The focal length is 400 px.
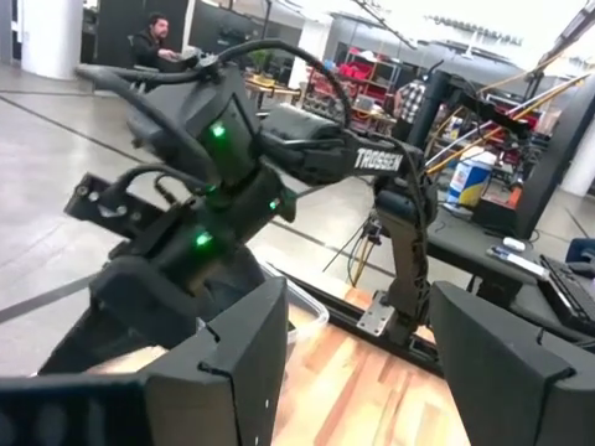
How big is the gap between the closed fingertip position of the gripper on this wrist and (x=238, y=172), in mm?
215

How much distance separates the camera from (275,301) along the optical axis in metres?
0.087

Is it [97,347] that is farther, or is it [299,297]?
[299,297]

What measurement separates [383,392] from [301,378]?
0.602 feet

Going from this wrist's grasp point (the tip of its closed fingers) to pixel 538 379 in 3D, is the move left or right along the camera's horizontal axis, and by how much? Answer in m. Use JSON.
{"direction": "right", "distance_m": 0.020}

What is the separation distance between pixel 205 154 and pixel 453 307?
0.227 m

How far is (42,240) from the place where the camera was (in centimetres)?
239.7

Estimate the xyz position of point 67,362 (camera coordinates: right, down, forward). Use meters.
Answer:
(-0.176, 0.107, 0.318)

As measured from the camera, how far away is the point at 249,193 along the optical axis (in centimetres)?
31.5

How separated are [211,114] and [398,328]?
81.0 cm

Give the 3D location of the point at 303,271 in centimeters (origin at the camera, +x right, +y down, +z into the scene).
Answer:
(1.8, 14.3, 117.6)

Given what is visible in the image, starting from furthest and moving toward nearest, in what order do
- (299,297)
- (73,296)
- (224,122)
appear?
(73,296) → (299,297) → (224,122)

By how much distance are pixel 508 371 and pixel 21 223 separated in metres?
2.946

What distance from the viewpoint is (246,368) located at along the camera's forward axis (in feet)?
0.203

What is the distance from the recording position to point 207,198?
0.309 meters

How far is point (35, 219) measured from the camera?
258.3cm

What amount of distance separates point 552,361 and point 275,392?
58 millimetres

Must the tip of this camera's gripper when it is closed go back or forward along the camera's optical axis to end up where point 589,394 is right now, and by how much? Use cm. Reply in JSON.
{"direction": "back", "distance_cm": 5.7}

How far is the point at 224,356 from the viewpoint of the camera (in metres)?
0.064

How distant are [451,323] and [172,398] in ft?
0.236

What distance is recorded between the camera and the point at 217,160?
0.292 metres

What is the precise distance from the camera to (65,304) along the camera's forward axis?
6.517 feet

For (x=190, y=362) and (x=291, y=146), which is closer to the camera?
(x=190, y=362)

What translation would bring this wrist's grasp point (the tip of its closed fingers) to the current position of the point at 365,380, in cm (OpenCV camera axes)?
(12.8, 32.1, 74.4)

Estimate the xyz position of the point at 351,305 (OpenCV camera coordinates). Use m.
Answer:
(0.151, 0.229, 1.104)

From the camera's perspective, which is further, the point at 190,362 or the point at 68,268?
the point at 68,268

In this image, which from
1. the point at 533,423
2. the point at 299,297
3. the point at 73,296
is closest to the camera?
the point at 533,423
